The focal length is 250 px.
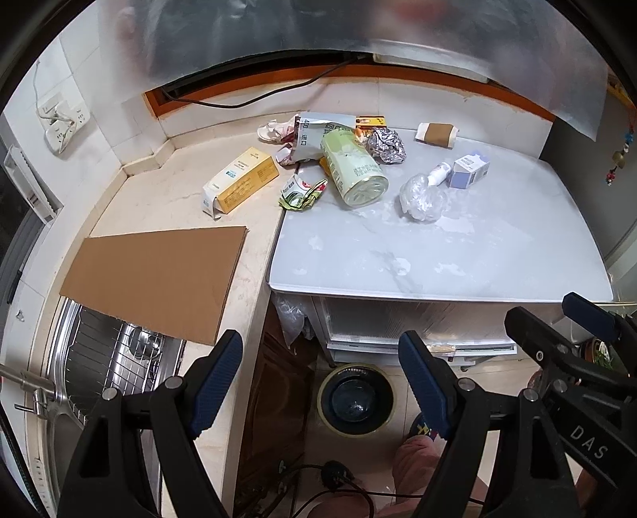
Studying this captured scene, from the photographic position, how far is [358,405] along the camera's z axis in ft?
2.668

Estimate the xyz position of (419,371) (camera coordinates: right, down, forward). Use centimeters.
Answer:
(4.1, 4.1, 8.7)

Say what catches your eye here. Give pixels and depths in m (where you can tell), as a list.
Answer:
- steel sink (111, 358)
- crumpled foil ball (385, 145): 0.366 m
- pale green can (352, 165): 0.285 m
- clear plastic wad (422, 195)
- flat cardboard sheet (159, 279): 0.305 m
- round bin (356, 396): 0.826 m

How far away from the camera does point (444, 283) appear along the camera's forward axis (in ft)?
0.867

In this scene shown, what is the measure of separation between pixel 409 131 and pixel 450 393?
0.529m

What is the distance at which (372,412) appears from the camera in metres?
0.779

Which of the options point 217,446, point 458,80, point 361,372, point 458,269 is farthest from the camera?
point 361,372

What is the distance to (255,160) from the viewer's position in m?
0.359

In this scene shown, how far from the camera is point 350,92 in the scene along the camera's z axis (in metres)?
0.398

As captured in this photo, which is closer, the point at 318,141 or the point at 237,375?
the point at 237,375

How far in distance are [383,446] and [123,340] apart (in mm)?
912

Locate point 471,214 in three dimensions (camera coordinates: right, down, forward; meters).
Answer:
(0.231, -0.083, 0.311)

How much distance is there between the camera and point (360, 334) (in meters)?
0.528

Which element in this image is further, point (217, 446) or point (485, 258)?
point (485, 258)

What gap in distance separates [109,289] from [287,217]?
1.112ft

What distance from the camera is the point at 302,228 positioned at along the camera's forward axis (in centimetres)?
32.9

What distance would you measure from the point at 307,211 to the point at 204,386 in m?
0.301

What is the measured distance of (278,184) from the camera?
15.12 inches
